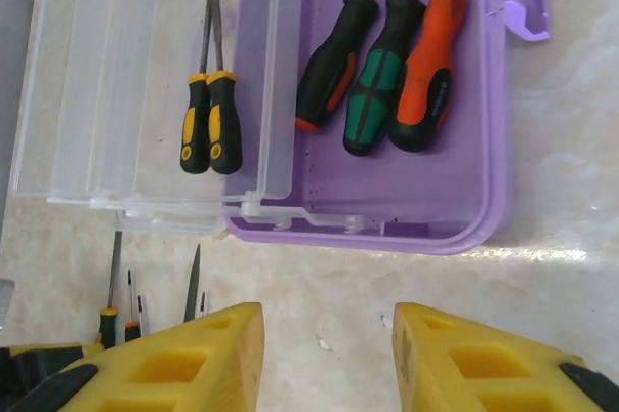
Operator: To centre the orange-and-black handle at column 428, row 53 in view, should the wrist camera pan left or right?
A. right B. left
Robot: A.
Operator: If the left and right halves of the photo were swapped, would the part of the purple box at column 495, row 124 end up in the right half?
A. no B. yes
Robot: A.
Operator: Sweeping your eyes right to left across the picture, which one do you see second, the black handle at column 328, row 58 or the orange-and-black handle at column 428, row 53?
A. the orange-and-black handle B. the black handle
Robot: B.
